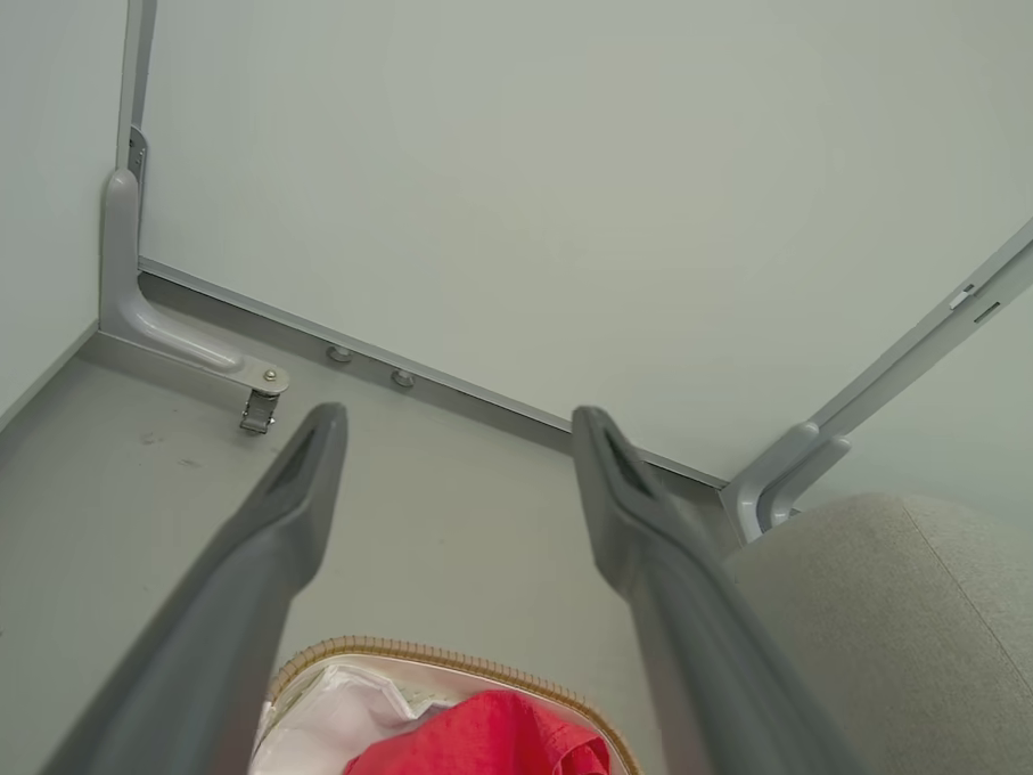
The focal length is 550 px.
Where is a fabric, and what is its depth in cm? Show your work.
Pixel: (495, 761)
Edges: (361, 755), (607, 755)
Apparent size = 607 - 361 = 246 px
Real size ≈ 18.4 cm
Distance = focal length · real size / apparent size = 550 · 18.4 / 246 = 41.1 cm
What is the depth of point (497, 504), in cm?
75.2
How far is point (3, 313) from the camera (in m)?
0.41
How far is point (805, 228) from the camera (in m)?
0.62
